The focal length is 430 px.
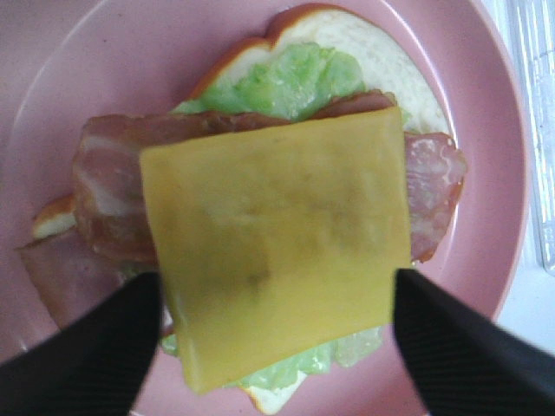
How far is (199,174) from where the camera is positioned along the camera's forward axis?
116 mm

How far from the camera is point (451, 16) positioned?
0.508ft

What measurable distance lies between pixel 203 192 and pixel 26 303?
0.068m

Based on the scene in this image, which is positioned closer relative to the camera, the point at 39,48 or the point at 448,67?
the point at 39,48

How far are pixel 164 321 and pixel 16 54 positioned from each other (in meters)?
0.086

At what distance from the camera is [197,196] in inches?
4.57

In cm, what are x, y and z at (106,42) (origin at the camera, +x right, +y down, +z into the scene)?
(-5.2, -4.5, 13.3)

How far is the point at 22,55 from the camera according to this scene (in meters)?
0.121

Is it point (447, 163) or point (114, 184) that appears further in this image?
point (447, 163)

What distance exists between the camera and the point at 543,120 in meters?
0.210

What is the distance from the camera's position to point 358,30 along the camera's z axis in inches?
5.80

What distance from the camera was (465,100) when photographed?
0.563 ft

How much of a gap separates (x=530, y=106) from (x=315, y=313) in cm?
15.3

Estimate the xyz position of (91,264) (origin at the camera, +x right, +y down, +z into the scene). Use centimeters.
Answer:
(-5.2, 2.1, 12.2)

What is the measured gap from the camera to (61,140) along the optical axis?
0.133 metres

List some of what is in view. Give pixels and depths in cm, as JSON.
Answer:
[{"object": "yellow cheese slice", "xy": [277, 251], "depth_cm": 12.8}]
